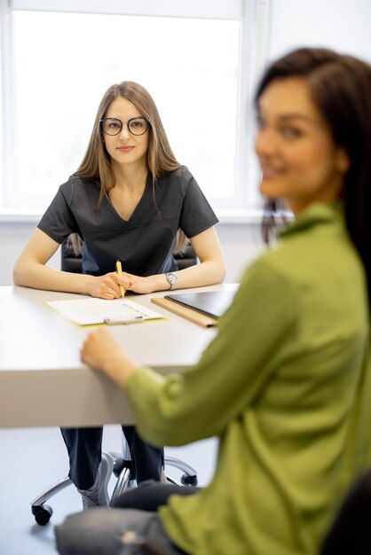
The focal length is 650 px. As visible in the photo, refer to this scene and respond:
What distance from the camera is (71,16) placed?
3.38 m

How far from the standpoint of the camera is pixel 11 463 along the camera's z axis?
2.28 m

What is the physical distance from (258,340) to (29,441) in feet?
6.43

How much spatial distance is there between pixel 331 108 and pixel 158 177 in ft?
4.41

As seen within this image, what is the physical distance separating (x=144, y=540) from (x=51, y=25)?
10.3 feet

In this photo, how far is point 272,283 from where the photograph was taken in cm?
70

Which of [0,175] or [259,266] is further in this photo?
[0,175]

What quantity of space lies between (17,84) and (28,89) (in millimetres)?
63

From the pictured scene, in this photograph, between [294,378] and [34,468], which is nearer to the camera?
[294,378]

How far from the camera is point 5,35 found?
3.40 metres

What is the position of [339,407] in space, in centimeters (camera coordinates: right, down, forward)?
(18, 15, 74)

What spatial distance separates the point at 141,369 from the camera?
3.12ft

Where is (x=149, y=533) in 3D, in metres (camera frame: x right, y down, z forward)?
(-0.05, 0.34, 0.86)

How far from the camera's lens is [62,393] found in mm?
1052

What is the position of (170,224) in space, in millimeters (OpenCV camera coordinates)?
(-46, -167, 2043)

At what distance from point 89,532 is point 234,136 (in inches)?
120

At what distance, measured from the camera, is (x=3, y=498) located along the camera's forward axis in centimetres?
204

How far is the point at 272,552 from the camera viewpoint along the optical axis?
28.9 inches

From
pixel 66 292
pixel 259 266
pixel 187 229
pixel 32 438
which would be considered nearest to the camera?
pixel 259 266

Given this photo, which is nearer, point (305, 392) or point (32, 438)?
point (305, 392)

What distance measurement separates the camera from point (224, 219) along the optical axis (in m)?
3.45

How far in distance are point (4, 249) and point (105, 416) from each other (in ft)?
8.16

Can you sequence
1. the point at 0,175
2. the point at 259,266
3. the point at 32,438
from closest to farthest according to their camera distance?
the point at 259,266 → the point at 32,438 → the point at 0,175
